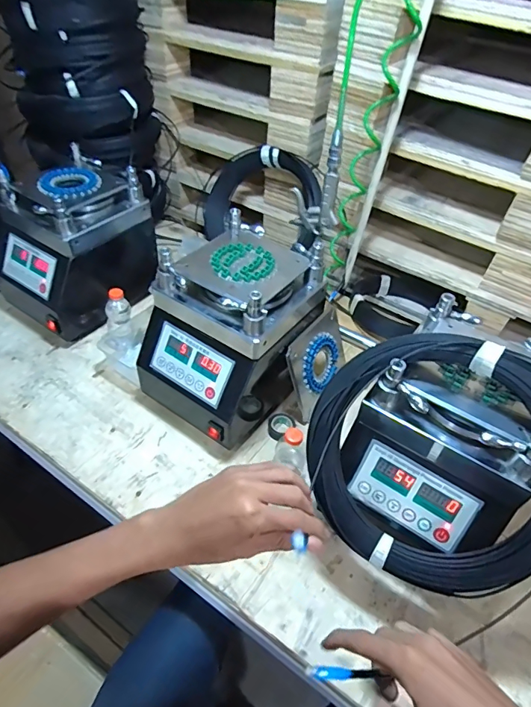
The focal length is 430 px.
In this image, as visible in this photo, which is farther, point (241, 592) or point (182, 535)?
point (241, 592)

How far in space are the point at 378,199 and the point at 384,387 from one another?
645 mm

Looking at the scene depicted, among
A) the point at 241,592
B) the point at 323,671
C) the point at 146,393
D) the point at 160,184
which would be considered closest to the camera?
the point at 323,671

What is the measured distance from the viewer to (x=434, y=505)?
1.825ft

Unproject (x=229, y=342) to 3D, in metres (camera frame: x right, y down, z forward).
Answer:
(-0.055, -0.014, 0.671)

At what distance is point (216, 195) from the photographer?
3.918 ft

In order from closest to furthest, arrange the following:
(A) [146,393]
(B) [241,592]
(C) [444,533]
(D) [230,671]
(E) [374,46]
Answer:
1. (C) [444,533]
2. (B) [241,592]
3. (A) [146,393]
4. (E) [374,46]
5. (D) [230,671]

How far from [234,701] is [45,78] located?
156.8 centimetres

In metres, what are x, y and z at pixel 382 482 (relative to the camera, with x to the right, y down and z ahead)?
(0.159, 0.178, 0.586)

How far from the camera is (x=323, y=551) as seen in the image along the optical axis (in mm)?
648

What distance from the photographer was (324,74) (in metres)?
1.002

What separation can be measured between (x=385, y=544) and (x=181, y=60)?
4.281ft

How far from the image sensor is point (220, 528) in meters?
0.360

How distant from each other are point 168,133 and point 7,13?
1.363 feet

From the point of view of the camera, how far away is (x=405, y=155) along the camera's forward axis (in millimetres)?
955

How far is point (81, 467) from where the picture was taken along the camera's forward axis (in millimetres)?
730

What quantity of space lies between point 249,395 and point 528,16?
2.569 feet

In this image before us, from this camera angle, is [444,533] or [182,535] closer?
[182,535]

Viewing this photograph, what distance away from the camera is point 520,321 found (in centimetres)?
99.5

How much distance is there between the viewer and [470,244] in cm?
99.0

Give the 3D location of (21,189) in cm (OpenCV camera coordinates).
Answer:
(-47.5, -31.5, 86.0)

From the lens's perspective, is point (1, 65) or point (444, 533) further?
point (1, 65)

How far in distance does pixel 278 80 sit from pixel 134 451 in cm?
90.3
